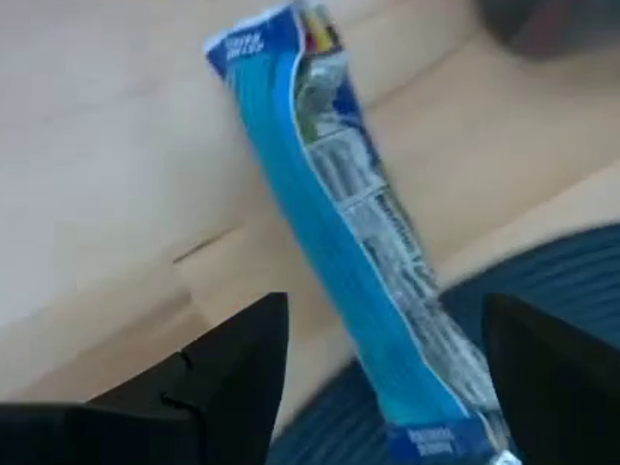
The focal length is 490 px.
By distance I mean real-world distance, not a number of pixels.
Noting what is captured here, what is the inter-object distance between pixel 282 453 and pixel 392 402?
4.3cm

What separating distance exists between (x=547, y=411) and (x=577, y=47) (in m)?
0.14

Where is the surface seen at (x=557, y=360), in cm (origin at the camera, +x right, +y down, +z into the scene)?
(3.8, 2.0, 7.3)

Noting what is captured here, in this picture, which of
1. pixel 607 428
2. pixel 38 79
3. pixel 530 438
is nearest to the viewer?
pixel 607 428

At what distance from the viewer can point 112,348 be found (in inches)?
5.69

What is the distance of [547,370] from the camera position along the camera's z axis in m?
0.08

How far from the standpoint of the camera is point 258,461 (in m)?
0.09

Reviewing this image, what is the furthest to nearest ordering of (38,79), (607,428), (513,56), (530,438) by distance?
(513,56)
(38,79)
(530,438)
(607,428)

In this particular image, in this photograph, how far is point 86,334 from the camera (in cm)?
14.3

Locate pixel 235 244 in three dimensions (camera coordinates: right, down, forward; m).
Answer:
(-0.022, 0.004, 0.148)

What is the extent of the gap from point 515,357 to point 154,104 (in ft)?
0.37

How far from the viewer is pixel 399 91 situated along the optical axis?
15.2 centimetres

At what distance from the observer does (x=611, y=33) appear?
0.16 meters

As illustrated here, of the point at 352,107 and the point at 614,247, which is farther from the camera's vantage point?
the point at 614,247

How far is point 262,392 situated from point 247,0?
111 mm

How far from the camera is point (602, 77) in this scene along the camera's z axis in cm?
16.3

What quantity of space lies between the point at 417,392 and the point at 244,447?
0.07 meters

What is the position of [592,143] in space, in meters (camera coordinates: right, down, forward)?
(0.100, -0.031, 0.164)

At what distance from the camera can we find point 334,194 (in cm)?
12.2

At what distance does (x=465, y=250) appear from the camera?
0.524 ft

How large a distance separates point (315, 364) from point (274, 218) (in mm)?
48

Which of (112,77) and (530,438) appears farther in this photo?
(112,77)

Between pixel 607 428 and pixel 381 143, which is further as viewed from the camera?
pixel 381 143
